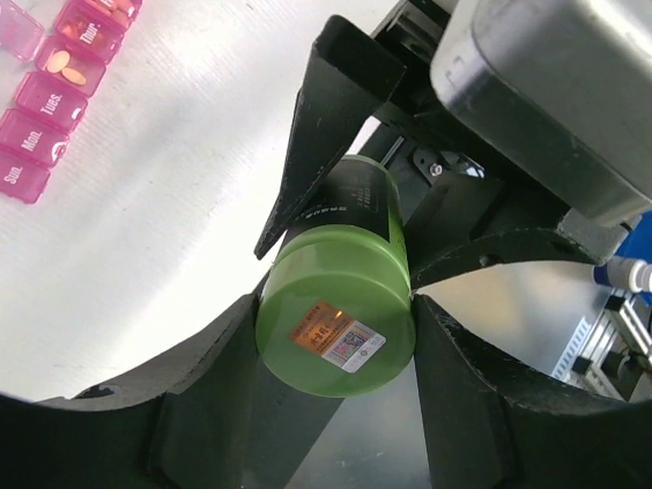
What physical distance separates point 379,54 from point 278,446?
444 millimetres

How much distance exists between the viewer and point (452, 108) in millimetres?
67

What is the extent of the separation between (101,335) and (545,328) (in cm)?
60.5

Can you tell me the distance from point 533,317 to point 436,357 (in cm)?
62.2

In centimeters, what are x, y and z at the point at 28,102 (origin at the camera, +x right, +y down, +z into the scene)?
(-20.1, -9.6, 31.2)

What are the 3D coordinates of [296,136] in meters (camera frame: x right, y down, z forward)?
(-0.010, -0.035, 0.149)

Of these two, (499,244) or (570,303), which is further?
(570,303)

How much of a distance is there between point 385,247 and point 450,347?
0.056 meters

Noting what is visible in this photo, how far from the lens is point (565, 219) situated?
0.119 m

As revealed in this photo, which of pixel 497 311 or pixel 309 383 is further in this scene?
pixel 497 311

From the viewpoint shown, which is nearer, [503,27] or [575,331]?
[503,27]

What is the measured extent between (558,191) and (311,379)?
0.102 m

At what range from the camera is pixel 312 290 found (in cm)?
13.2

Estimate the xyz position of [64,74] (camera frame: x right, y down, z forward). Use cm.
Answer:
(-18.2, -11.8, 32.0)

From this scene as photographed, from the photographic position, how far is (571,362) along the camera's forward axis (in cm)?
72.9

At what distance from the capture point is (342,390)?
15.0 centimetres

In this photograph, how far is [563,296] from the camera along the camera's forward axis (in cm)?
69.0

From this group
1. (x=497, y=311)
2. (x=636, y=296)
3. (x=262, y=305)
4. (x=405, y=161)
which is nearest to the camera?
(x=262, y=305)

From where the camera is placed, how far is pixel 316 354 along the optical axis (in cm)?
14.3

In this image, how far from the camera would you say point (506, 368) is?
85mm

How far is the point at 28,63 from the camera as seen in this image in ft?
1.070

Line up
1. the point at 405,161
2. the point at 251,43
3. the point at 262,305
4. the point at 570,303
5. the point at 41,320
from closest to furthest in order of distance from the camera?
1. the point at 262,305
2. the point at 41,320
3. the point at 251,43
4. the point at 405,161
5. the point at 570,303

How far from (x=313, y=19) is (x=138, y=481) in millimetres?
440
